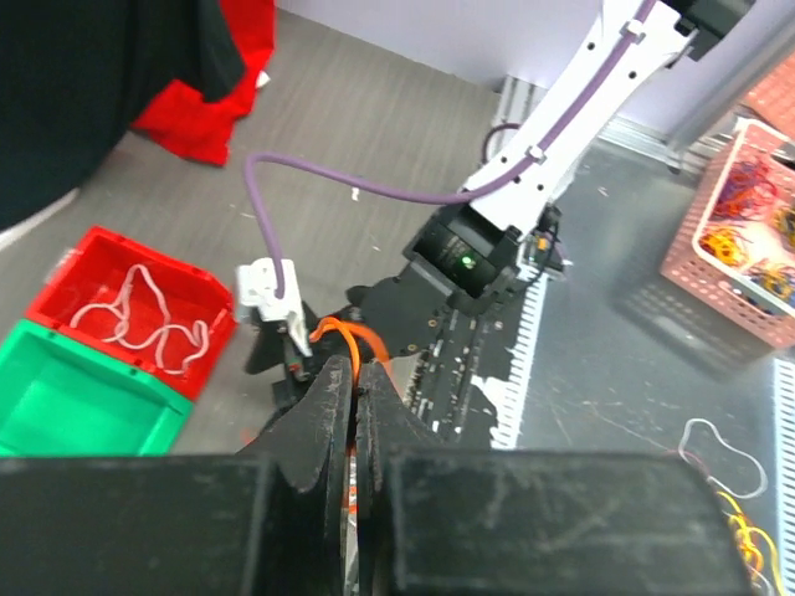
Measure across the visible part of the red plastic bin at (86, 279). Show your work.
Real span ≈ 18.5 cm
Opposite edges: (59, 266), (222, 347)
Span in the image = √((222 - 59)² + (347 - 266)²) = 182 px
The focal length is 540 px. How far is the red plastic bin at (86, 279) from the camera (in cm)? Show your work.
Depth = focal length · real span / span in the image = 540 · 18.5 / 182 = 54.9 cm
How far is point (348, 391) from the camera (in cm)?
11.7
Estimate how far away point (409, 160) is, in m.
0.774
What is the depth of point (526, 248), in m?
0.743
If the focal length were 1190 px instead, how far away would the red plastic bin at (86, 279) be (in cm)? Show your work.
Depth = focal length · real span / span in the image = 1190 · 18.5 / 182 = 121.0 cm
